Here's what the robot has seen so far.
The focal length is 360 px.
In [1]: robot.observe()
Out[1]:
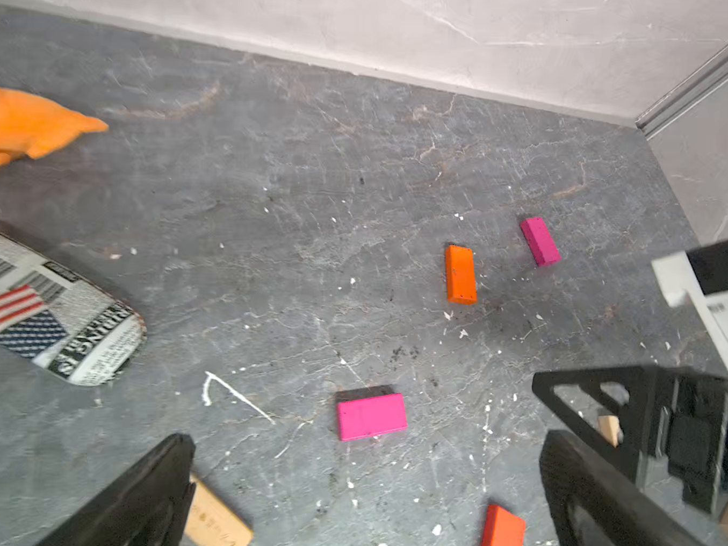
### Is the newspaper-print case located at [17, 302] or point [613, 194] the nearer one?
The newspaper-print case located at [17, 302].

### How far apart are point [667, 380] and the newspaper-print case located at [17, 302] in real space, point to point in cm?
Approximately 41.7 cm.

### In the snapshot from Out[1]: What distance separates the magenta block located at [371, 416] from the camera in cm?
Approximately 31.9 cm.

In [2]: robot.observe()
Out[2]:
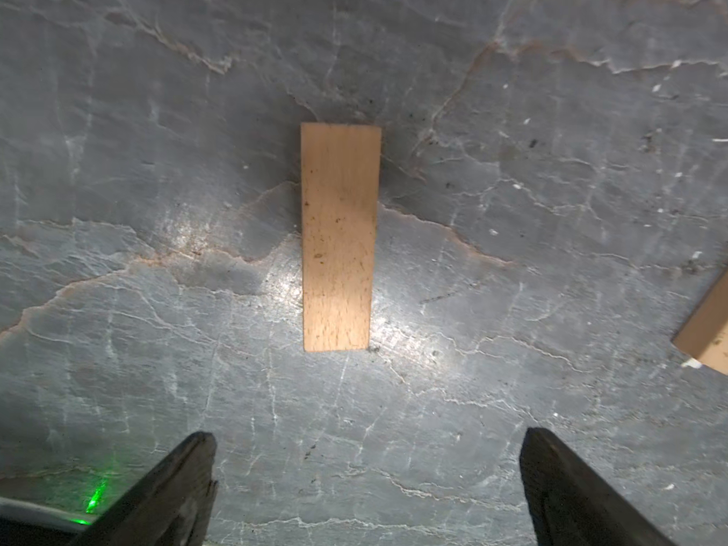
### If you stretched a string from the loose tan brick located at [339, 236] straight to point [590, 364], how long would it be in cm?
Approximately 14.4 cm.

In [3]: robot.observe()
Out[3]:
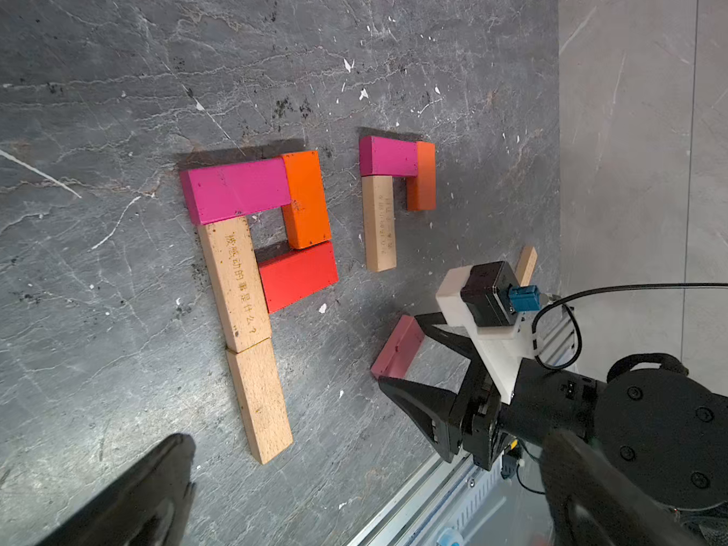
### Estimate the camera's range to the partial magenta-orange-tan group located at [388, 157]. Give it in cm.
Approximately 29.3 cm.

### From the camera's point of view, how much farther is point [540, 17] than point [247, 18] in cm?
Approximately 31.9 cm.

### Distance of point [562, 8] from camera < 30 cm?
No.

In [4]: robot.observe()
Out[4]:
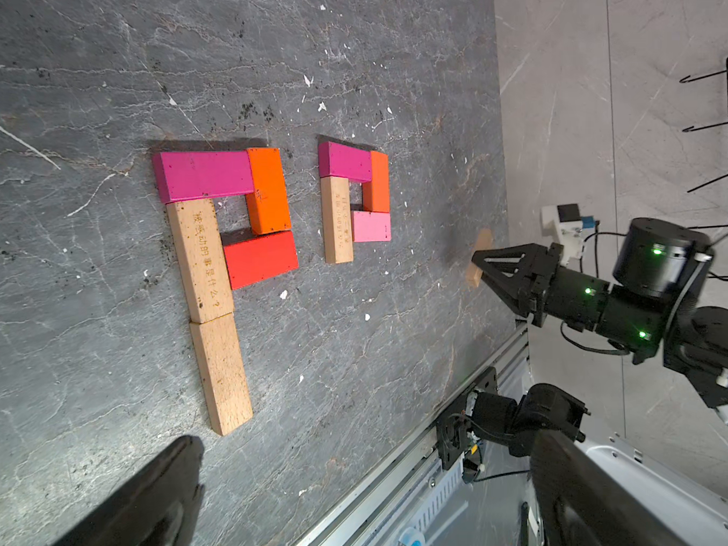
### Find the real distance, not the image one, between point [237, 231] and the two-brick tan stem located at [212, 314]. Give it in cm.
Approximately 6.0 cm.

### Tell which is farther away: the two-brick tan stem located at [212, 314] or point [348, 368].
Point [348, 368].

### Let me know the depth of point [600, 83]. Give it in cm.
Approximately 63.3 cm.

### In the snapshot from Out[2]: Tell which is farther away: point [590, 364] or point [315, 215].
Point [590, 364].

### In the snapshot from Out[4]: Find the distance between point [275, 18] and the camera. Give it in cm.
Approximately 28.6 cm.

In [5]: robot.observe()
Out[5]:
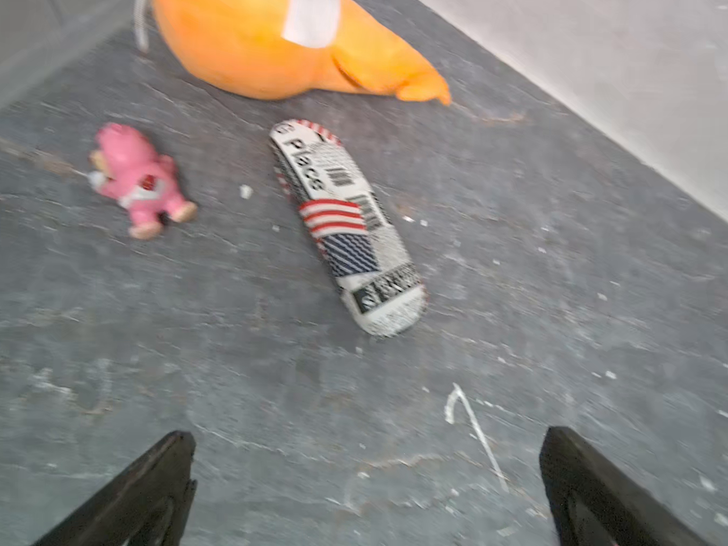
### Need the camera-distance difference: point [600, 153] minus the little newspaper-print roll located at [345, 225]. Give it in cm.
Approximately 18.0 cm.

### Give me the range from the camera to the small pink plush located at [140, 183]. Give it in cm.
Approximately 20.4 cm.

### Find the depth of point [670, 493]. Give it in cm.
Approximately 28.0 cm.

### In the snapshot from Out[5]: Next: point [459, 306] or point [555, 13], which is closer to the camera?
Point [459, 306].

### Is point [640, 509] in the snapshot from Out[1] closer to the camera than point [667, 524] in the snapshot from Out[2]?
Yes.

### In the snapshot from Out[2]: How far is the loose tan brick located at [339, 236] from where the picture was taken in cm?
Approximately 12.0 cm.

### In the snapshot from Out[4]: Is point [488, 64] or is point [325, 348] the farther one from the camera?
Point [488, 64].

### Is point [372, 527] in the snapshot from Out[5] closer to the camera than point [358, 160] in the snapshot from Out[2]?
No.

